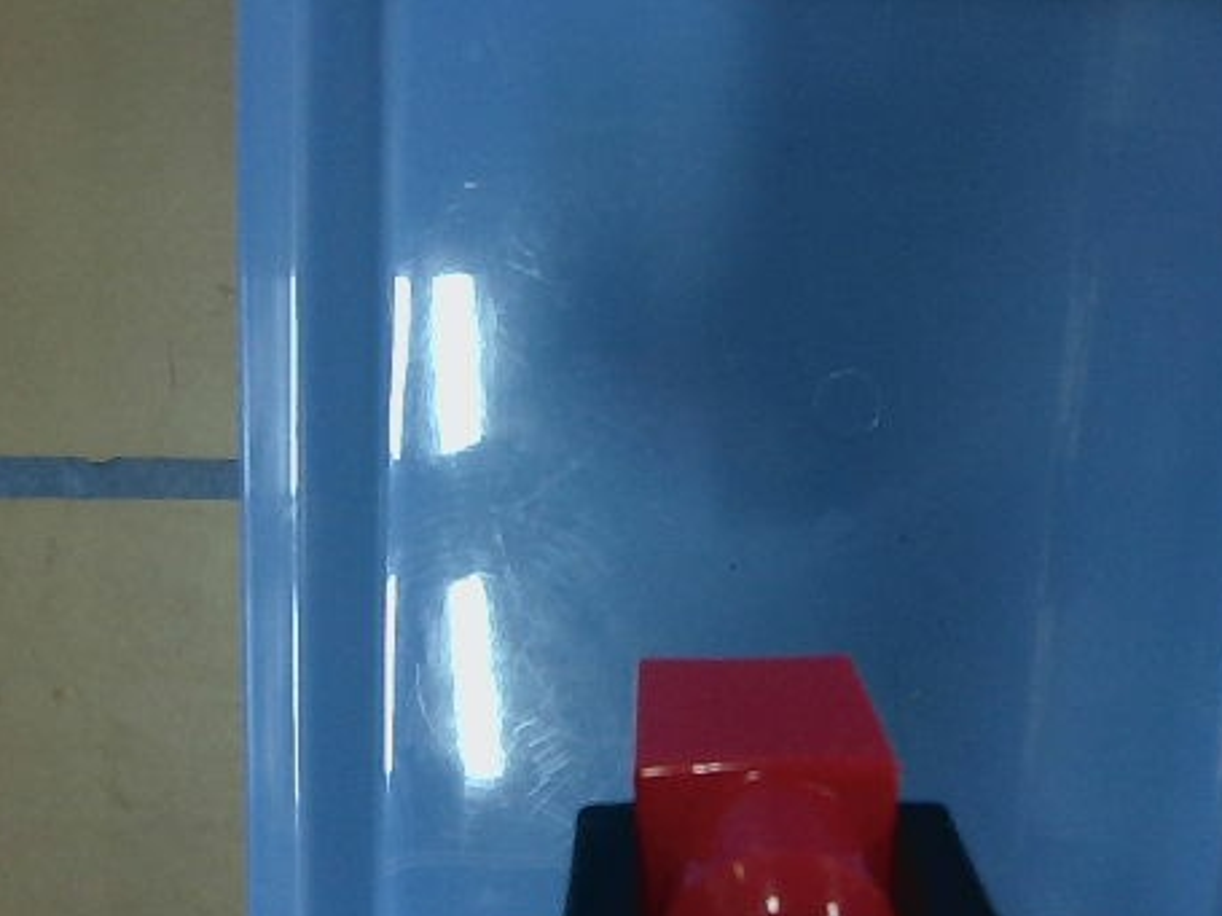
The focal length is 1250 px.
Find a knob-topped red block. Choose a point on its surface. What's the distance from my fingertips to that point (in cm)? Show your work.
Where the fingertips would meet: at (761, 878), depth: about 16.0 cm
Knob-topped red block: at (761, 756), depth: about 14.8 cm
Forward = object depth - fingertip depth = 14.8 - 16.0 = -1.2 cm
Right of the fingertips: about -0.1 cm
Down from the fingertips: about -1.9 cm
Straight-line distance = sqrt(forward^2 + right^2 + down^2) = sqrt((-1.2)^2 + (-0.1)^2 + (-1.9)^2) = 2.2 cm
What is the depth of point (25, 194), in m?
0.276
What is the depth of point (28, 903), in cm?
31.2
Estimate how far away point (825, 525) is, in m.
0.300
